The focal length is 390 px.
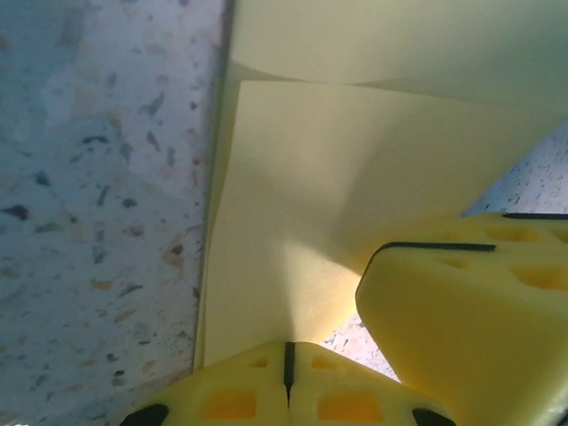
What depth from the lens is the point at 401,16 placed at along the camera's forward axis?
2.88 inches

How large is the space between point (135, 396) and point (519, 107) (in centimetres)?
12.6

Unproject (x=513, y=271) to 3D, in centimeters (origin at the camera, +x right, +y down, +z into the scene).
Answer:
(4.0, 1.0, 6.7)

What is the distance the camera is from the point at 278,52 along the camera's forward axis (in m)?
0.06

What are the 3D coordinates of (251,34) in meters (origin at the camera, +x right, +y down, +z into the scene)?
(-0.005, -0.026, 0.057)

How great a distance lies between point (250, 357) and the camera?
0.263 feet

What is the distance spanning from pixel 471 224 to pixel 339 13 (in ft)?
0.18

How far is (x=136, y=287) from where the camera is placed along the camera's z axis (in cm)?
6.2

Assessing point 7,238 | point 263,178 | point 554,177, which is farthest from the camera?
point 554,177

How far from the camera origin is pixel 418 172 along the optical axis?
0.10m

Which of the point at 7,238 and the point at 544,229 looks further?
the point at 544,229

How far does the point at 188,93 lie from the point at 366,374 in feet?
0.19

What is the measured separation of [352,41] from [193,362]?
0.222 feet

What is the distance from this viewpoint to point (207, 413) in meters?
0.07

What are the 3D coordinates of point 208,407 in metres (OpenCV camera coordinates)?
(-0.014, 0.035, 0.069)

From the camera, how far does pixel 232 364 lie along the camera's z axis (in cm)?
7.7

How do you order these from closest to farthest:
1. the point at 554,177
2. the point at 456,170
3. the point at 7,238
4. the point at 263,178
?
1. the point at 7,238
2. the point at 263,178
3. the point at 456,170
4. the point at 554,177

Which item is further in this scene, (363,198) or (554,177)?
(554,177)

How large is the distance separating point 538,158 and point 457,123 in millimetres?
65

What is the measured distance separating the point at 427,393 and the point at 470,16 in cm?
7.8

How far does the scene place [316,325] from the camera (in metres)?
0.10

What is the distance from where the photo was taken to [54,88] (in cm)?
4.5
